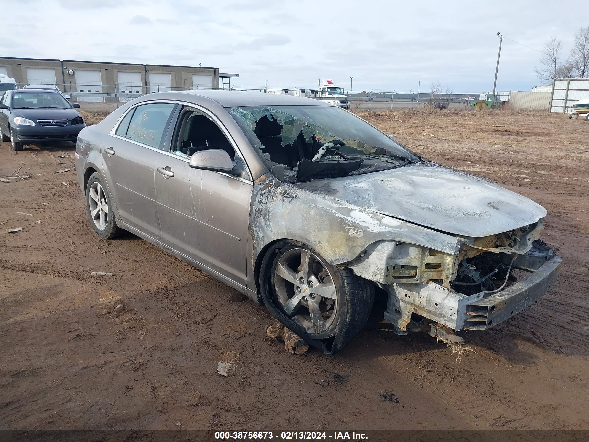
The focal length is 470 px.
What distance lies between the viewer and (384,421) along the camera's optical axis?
2680mm

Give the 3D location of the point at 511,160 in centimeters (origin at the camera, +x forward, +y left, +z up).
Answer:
(1210, -563, 157)

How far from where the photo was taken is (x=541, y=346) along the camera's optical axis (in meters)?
3.47

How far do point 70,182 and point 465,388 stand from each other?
871 centimetres

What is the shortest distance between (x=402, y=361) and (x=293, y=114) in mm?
2341

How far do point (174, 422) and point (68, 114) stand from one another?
13084 millimetres

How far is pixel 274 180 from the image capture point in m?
3.41

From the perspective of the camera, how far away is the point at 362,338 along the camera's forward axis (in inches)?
139

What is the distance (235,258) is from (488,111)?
3527 cm

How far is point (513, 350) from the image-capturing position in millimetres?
3412

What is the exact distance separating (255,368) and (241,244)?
920 millimetres

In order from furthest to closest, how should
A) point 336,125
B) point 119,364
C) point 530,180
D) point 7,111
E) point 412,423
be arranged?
point 7,111, point 530,180, point 336,125, point 119,364, point 412,423

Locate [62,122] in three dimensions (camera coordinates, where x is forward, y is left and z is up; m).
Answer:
(13.31, 6.61, 2.79)

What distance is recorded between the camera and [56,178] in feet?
31.8

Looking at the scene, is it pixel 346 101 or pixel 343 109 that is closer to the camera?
pixel 343 109

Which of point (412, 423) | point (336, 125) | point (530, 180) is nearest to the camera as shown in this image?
point (412, 423)

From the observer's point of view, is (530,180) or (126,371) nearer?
(126,371)

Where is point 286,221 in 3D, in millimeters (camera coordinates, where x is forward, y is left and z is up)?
(3197, 52, -1)

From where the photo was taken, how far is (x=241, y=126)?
3.79 metres

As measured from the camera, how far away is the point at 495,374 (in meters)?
3.13

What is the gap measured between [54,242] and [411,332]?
14.7 ft

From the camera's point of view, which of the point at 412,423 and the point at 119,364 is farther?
the point at 119,364

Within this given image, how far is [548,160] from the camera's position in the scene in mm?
12102
